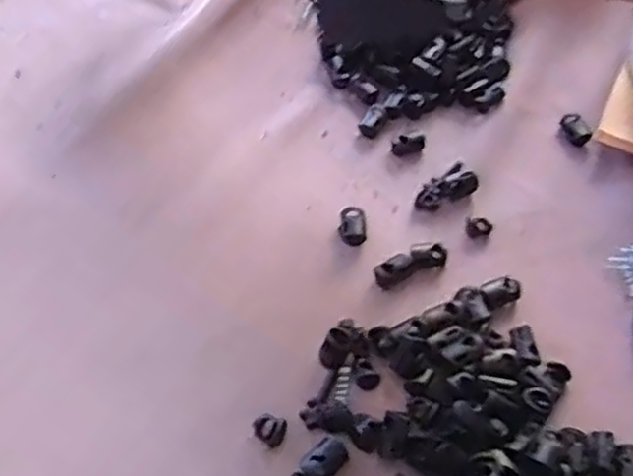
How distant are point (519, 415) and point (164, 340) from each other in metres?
0.168

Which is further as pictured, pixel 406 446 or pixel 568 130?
pixel 568 130

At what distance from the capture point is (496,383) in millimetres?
307

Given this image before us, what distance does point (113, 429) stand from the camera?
0.307 m

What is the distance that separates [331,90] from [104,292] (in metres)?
0.192

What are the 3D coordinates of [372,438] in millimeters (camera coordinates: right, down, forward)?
(24, 88, 299)

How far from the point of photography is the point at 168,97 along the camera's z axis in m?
0.409

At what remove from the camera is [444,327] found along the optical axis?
0.327 metres

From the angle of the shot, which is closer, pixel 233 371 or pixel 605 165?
pixel 233 371

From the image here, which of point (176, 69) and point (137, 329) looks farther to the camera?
point (176, 69)

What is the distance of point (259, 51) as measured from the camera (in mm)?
449

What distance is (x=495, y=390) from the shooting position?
30.5 cm

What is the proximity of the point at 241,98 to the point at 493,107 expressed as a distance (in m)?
0.156

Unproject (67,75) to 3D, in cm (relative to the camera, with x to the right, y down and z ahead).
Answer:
(-16.1, -10.5, 43.4)

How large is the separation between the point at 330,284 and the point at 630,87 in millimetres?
228

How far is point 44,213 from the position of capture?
36.4 centimetres

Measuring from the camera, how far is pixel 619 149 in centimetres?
39.1

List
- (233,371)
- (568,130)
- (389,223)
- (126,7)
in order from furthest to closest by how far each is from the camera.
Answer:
(126,7)
(568,130)
(389,223)
(233,371)

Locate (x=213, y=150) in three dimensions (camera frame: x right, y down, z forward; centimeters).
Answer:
(-5.9, -5.0, 39.0)

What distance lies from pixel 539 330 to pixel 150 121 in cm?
24.6

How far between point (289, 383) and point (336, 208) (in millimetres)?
104

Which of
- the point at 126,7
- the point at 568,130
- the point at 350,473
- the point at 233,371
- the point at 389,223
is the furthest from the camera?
the point at 126,7

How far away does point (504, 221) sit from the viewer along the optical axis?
373 mm
